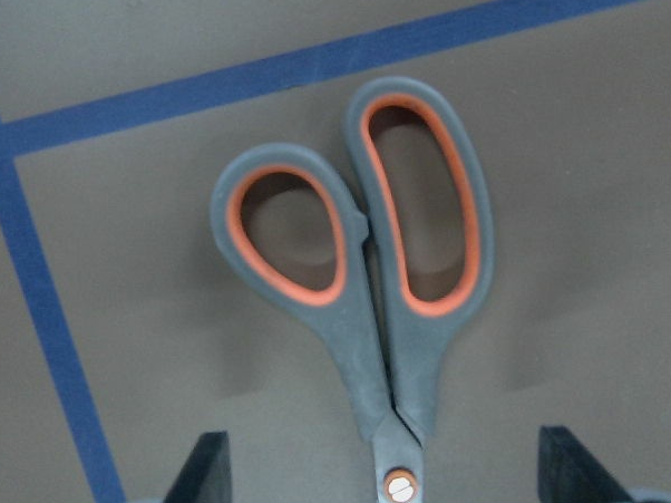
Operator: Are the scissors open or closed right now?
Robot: closed
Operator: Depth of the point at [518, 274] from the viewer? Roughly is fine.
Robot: 159 millimetres
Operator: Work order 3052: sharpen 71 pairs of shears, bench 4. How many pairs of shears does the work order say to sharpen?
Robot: 71 pairs
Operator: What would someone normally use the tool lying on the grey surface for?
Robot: cutting paper or similar materials
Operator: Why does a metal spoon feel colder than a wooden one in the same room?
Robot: Metal conducts heat away from your hand faster than wood does.
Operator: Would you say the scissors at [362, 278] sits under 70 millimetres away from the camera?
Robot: No
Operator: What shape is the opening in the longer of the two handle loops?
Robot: It is a long, narrow oval.
